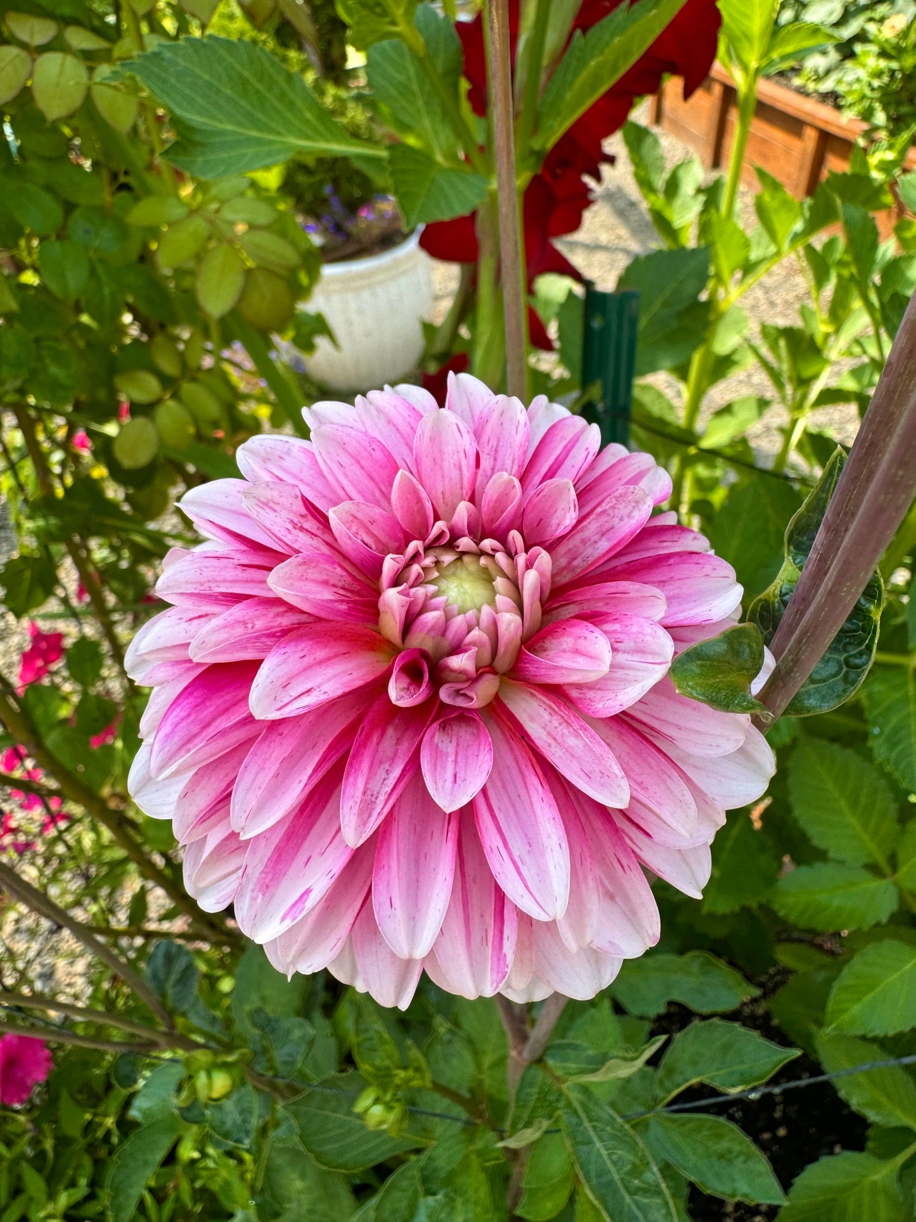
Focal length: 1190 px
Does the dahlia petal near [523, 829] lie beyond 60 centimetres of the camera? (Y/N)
N.

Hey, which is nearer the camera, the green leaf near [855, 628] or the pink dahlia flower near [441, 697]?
green leaf

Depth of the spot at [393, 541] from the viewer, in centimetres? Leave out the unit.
28.3

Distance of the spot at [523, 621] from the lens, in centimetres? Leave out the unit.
27.7

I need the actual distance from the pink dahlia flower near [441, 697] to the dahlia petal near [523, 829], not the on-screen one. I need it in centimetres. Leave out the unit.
3.6

